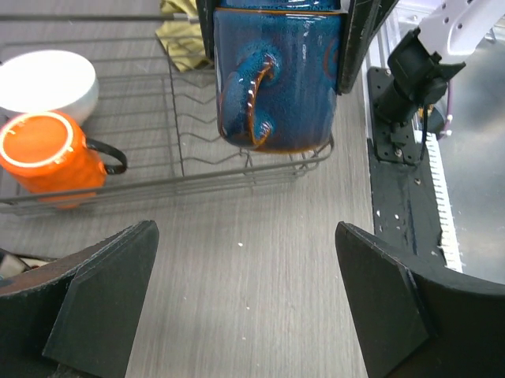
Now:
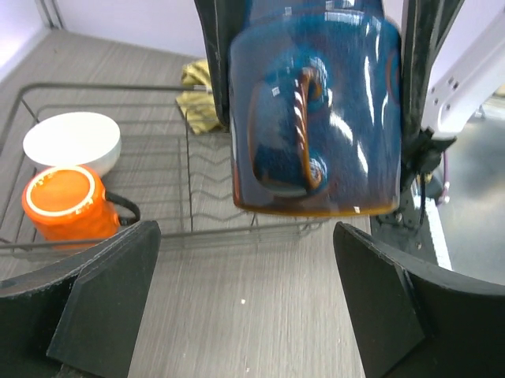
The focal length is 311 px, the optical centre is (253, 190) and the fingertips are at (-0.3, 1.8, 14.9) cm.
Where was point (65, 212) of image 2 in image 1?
[44, 162]
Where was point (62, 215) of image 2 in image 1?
[41, 166]
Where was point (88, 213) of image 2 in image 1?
[70, 163]
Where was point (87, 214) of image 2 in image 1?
[69, 163]
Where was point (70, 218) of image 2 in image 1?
[51, 168]
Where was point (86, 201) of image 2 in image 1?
[65, 150]
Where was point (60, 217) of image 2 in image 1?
[39, 168]
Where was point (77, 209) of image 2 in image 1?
[57, 158]
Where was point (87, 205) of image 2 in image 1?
[67, 153]
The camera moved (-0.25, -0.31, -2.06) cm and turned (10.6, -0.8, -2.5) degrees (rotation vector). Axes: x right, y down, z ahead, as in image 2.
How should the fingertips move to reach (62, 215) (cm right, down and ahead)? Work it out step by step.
Same point in image 1: (41, 166)
Lens distortion: small
With the camera's turn undone = (41, 166) rotated by (-10.6, 0.8, 2.5) degrees = (47, 215)
Shift in x = 47 − 62 = -15 px
Pixels from centre = 47 − 253 = -206 px
Depth = (focal length × move right − pixels from centre × move ahead) / shift = (311 × (-0.25) − (-206) × (-2.06)) / (-15) = (-77.75 − 424.36) / (-15) = -502.11 / (-15) = 33.5 cm
Right of the camera ≈ -20.8 cm
Down from the camera ≈ 2.7 cm
Offset = (right, down, depth) − fingertips = (-20.8, 2.7, 33.5) − (-0.3, 1.8, 14.9) = (-20.5, 0.9, 18.6) cm
Between the fingers? no
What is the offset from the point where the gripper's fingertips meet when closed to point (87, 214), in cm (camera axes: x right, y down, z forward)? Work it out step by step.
Same point in image 1: (69, 163)
Lens distortion: small, but the parallax is too slight for a reliable depth
Depth by eye ≈ 34.2 cm
Right of the camera ≈ -18.4 cm
Down from the camera ≈ 2.7 cm
Offset = (right, down, depth) − fingertips = (-18.4, 2.7, 34.2) − (-0.3, 1.8, 14.9) = (-18.1, 0.9, 19.3) cm
Between the fingers? no
